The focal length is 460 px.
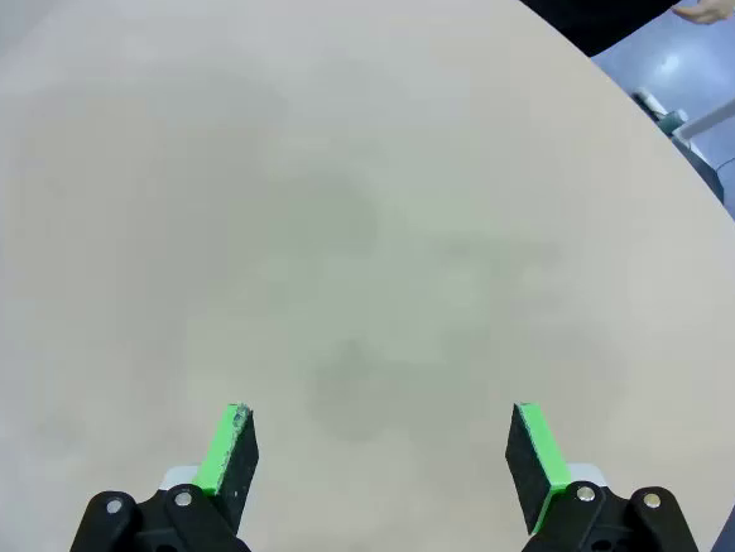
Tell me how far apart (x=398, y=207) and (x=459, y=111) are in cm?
8.4

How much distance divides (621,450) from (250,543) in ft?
0.857

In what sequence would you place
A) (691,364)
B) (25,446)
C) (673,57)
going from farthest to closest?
(673,57) → (691,364) → (25,446)

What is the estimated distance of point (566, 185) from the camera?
0.300 m

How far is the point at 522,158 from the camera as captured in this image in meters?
0.296

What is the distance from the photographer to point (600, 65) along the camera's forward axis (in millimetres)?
1465

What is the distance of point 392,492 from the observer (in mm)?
250

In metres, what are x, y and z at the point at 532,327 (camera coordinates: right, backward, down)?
(0.106, -0.279, 0.033)

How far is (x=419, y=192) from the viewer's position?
0.279 meters

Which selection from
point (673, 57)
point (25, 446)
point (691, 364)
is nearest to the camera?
point (25, 446)

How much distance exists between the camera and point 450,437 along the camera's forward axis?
10.27 inches

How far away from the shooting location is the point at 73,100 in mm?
250

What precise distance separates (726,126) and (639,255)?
6.164 ft

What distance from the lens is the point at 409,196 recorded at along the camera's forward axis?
27.8 cm

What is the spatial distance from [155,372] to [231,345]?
0.048m

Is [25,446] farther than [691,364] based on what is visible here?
No

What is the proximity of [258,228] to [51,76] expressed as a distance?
0.659ft

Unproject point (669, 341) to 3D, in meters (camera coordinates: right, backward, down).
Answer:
(0.236, -0.299, 0.050)

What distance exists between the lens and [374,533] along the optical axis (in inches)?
9.65

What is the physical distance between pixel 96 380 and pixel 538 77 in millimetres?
369

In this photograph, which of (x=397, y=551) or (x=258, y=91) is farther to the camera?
(x=258, y=91)

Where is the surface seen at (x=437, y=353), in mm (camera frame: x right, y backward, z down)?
(42, -267, 46)
